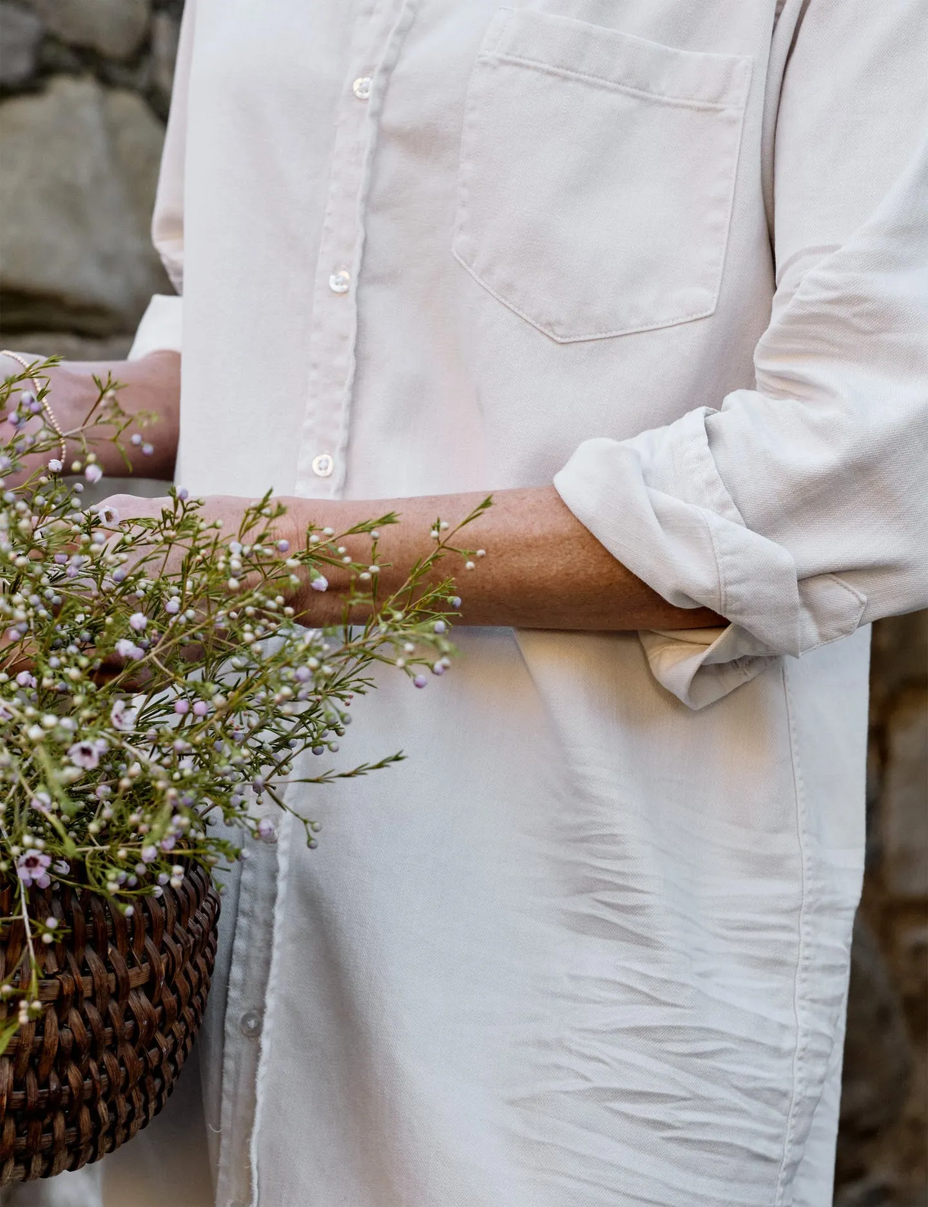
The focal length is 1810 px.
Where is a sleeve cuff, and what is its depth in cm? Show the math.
Location: (701, 558)
Opposite edges: (595, 439), (791, 655)
Size in the image = sqrt((791 - 595)^2 + (655 - 439)^2) = 292 px
Actual size: about 12.8 cm
Distance = focal length * actual size / size in the image = 1810 * 12.8 / 292 = 79.3 cm
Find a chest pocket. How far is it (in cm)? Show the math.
Location: (596, 175)
Opposite edges: (577, 20), (615, 334)
Size in the image = sqrt((615 - 577)^2 + (334 - 20)^2) = 316 px
Actual size: about 15.3 cm
Distance = focal length * actual size / size in the image = 1810 * 15.3 / 316 = 87.6 cm
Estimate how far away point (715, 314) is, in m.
0.863
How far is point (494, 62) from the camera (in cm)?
87.9
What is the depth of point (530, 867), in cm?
85.8
